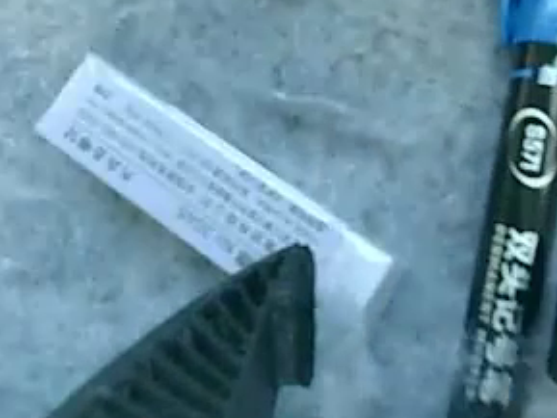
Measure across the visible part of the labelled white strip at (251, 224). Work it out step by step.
True span ≈ 6.7 cm
Edges: (58, 94), (374, 307)
Span in pixels = √((374 − 58)² + (307 − 94)²) = 381 px
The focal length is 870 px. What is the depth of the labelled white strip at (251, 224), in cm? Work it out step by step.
Depth = focal length × true span / span in pixels = 870 × 6.7 / 381 = 15.3 cm
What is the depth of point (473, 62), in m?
0.142
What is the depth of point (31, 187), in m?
0.153
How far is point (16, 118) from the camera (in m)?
0.156
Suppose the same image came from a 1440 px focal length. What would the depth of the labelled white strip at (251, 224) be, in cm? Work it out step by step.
Depth = focal length × true span / span in pixels = 1440 × 6.7 / 381 = 25.3 cm
